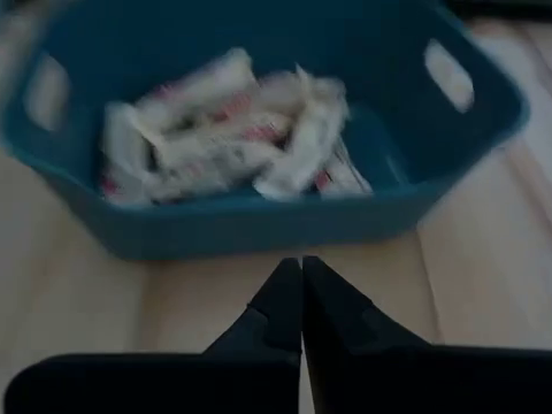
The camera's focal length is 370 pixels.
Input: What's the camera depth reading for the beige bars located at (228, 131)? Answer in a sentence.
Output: It's roughly 23.5cm from the lens.
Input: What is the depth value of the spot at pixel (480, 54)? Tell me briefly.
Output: Roughly 18.8cm.
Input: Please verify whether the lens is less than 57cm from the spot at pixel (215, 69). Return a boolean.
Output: true
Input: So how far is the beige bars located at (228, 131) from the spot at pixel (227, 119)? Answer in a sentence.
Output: It's about 1.5cm.
